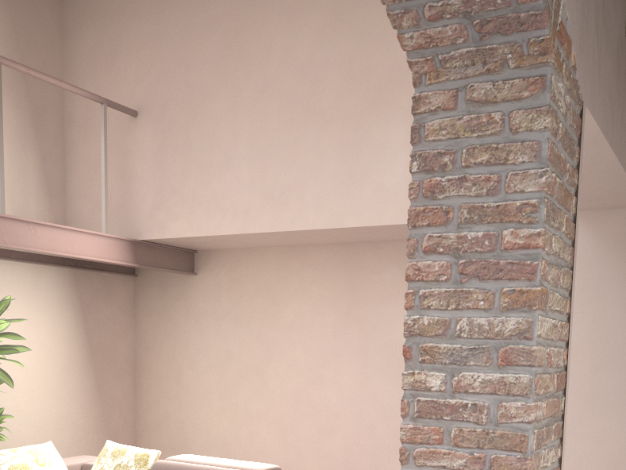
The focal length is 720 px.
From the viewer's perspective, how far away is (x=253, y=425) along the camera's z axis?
5.92 m

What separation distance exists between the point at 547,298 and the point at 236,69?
13.0 feet

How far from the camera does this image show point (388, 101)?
491cm

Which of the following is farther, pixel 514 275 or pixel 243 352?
pixel 243 352

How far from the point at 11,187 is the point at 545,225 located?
16.1 ft

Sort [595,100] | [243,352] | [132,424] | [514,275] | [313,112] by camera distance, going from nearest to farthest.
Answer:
1. [514,275]
2. [595,100]
3. [313,112]
4. [243,352]
5. [132,424]

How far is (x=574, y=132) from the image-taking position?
7.60ft

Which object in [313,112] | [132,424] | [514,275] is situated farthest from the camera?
[132,424]

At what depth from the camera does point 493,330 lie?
1983 millimetres

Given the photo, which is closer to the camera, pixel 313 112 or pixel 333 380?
pixel 313 112

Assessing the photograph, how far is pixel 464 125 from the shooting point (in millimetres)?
2123

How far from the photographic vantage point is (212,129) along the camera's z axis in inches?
221

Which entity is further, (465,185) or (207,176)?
(207,176)

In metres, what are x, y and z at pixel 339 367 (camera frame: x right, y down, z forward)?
(0.21, 1.02, 5.58)

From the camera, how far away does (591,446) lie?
385 cm

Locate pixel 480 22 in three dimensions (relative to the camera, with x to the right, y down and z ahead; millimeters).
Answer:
(431, -524, 2028)

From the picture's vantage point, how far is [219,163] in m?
5.55

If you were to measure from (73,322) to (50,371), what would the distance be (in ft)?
1.55

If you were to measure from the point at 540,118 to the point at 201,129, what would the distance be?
3.94m

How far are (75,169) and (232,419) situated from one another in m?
2.41

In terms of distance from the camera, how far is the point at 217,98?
18.5 ft

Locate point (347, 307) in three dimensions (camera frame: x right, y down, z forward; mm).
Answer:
(263, 552, 5619)

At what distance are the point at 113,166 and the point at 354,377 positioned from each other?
2545mm
